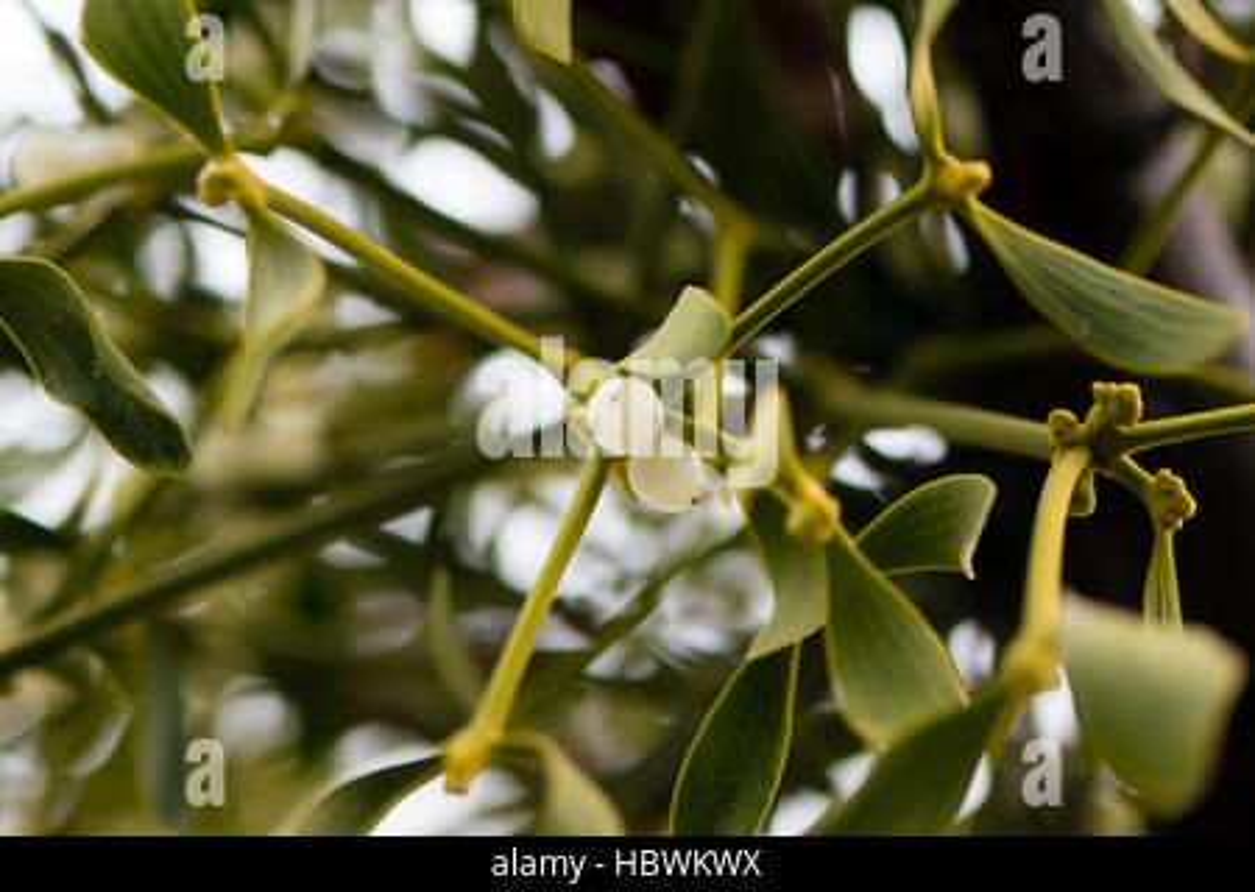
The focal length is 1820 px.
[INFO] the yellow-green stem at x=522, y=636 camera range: 7.1 inches
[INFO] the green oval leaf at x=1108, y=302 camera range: 7.3 inches
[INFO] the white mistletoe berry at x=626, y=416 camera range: 7.3 inches
